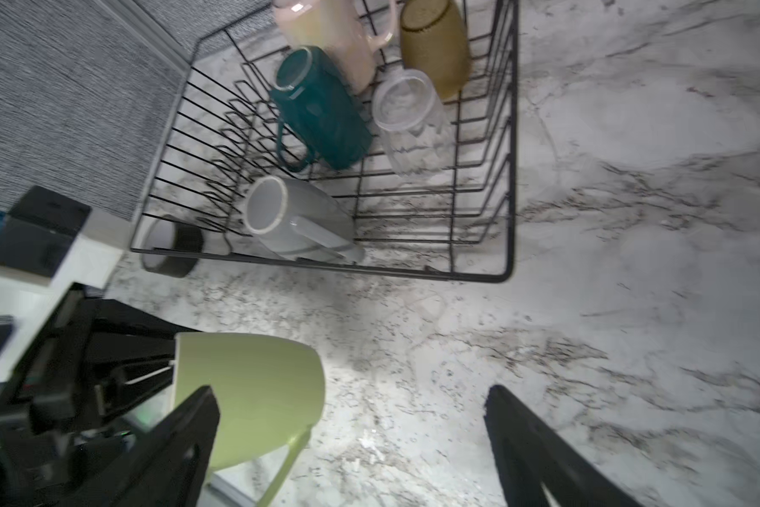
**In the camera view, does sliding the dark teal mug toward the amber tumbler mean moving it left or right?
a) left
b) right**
b

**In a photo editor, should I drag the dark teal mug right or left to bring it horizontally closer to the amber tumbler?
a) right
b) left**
a

